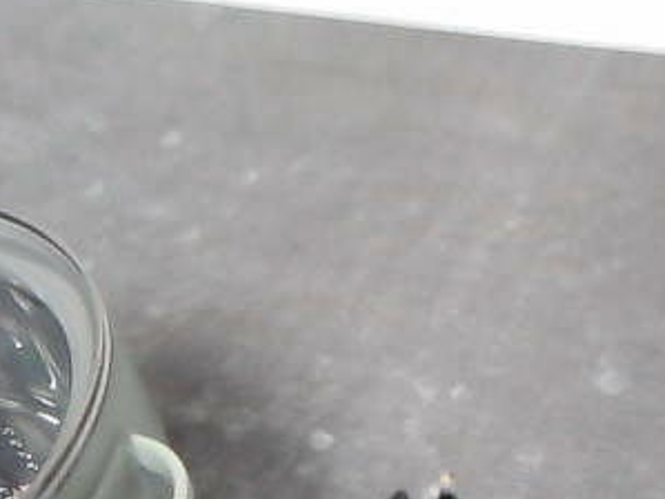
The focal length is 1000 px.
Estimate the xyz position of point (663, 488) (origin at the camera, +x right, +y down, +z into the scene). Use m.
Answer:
(0.146, 0.105, 0.426)

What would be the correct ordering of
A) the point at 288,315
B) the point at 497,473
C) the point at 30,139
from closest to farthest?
1. the point at 497,473
2. the point at 288,315
3. the point at 30,139

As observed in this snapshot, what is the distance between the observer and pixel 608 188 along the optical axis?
0.605m

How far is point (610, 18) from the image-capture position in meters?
0.740

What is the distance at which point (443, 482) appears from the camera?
446 mm

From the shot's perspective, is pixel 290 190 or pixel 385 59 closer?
pixel 290 190

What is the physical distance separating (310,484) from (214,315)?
13.7 cm

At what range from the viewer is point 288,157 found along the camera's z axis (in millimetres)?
679

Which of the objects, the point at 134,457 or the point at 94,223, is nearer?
the point at 134,457

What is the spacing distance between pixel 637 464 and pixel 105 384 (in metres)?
0.242

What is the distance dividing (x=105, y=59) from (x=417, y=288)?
15.24 inches

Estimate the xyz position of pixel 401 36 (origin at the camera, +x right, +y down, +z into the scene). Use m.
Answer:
(0.054, -0.165, 0.795)

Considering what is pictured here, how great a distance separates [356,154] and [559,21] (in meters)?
0.209

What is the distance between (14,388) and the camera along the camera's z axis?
1.440ft

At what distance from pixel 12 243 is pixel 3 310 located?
30 mm

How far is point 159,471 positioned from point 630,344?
0.269m

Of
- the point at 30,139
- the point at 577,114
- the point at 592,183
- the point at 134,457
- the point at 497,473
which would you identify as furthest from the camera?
the point at 30,139

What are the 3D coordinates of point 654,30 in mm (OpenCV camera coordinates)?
(235, -160, 729)

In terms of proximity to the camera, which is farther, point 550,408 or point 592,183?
point 592,183

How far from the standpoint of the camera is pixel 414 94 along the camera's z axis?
723 mm

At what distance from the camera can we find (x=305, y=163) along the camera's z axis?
672 mm

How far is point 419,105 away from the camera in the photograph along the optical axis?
711 mm

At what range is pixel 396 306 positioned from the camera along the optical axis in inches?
21.55
